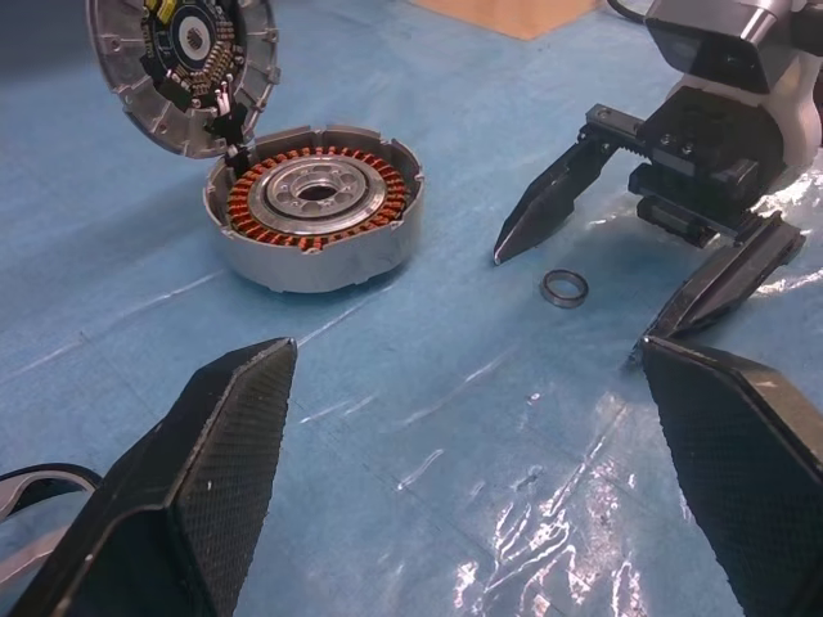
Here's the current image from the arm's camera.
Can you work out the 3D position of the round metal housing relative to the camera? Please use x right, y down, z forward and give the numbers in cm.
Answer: -4.2, -5.1, 22.3
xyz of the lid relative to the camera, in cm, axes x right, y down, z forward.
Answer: -9.5, -10.1, 19.5
